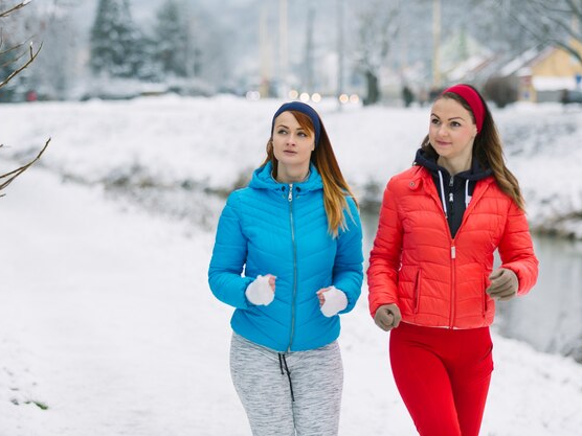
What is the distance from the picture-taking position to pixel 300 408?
3.18m

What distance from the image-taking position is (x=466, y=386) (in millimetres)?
3287

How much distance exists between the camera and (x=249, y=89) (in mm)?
65242

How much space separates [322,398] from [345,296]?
46 centimetres

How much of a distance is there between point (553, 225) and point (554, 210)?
73cm

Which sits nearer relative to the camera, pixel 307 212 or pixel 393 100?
pixel 307 212

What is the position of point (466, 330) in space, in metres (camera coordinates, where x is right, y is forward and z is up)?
(0.76, 3.28, -0.49)

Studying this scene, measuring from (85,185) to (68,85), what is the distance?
56049 mm

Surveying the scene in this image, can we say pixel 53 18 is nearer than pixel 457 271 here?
No

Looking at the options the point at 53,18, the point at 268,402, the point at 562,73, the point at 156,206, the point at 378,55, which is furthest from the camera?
the point at 562,73

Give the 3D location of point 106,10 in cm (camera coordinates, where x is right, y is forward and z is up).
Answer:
(-1405, 5814, 1577)

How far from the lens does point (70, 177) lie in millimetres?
25353

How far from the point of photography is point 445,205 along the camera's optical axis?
3.31 metres

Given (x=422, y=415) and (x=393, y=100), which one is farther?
(x=393, y=100)

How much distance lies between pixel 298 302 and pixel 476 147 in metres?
1.12

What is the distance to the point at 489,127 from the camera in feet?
11.4

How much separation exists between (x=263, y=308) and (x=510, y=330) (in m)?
7.61

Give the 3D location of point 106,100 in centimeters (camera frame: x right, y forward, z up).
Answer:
(-1302, 5387, 826)

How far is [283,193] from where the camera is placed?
125 inches

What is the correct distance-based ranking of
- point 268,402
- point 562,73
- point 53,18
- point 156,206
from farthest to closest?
1. point 562,73
2. point 156,206
3. point 53,18
4. point 268,402

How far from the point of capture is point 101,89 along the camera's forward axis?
57.0 m

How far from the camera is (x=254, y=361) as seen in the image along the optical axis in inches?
124

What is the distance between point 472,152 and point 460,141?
0.19 m
